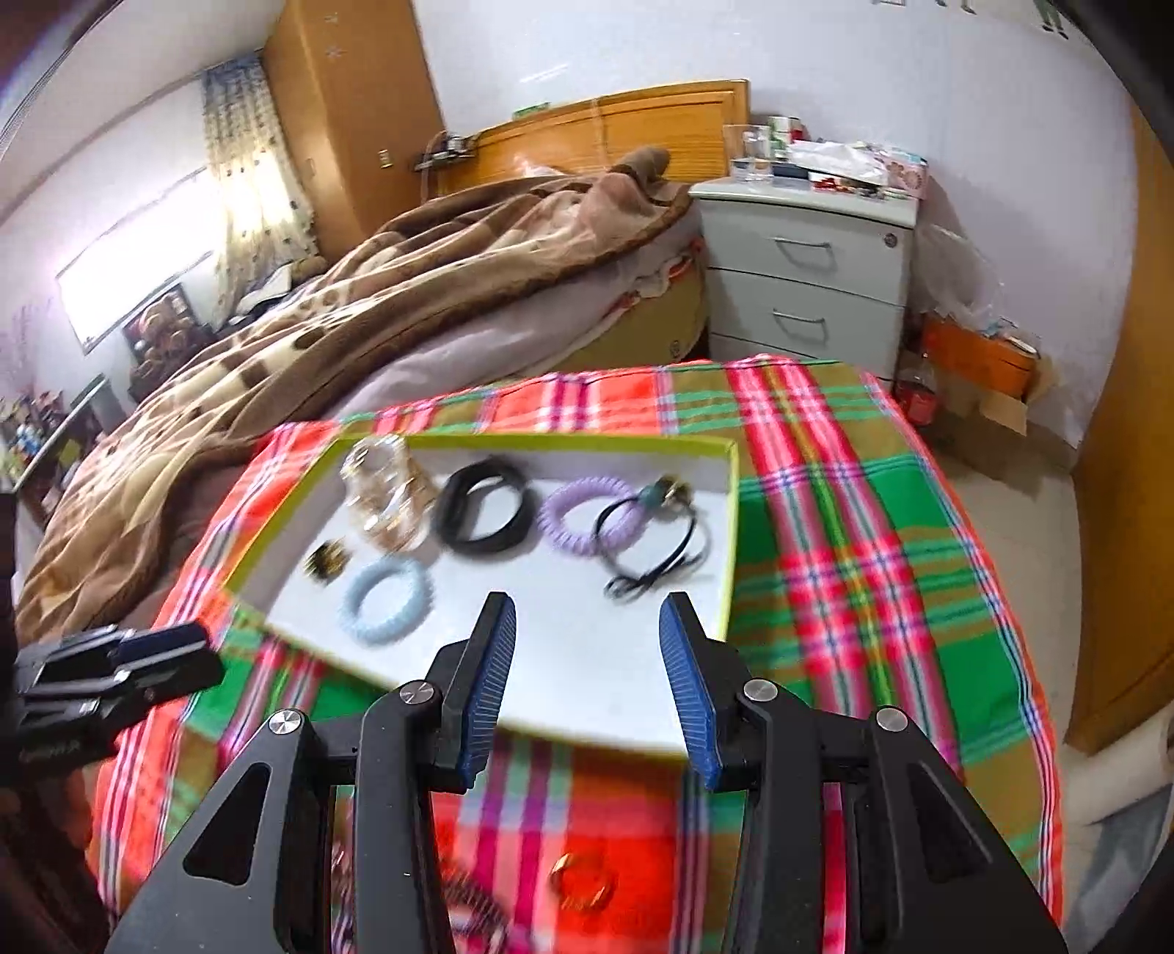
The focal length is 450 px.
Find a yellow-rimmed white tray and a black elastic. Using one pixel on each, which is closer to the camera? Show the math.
Yellow-rimmed white tray: pixel (588, 680), depth ≈ 17.5 cm
Black elastic: pixel (454, 498), depth ≈ 24.9 cm
Comparison: 17.5 < 24.9
Closer to the camera: yellow-rimmed white tray
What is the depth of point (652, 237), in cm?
64.2
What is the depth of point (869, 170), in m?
0.55
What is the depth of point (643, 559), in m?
0.21
